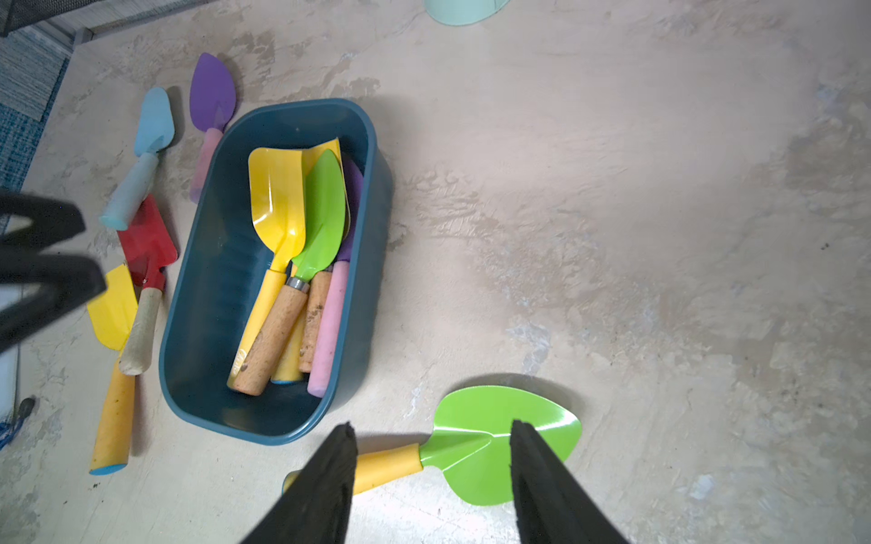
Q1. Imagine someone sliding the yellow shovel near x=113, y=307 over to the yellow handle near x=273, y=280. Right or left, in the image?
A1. right

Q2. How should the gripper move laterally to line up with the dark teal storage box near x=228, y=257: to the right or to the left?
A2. left

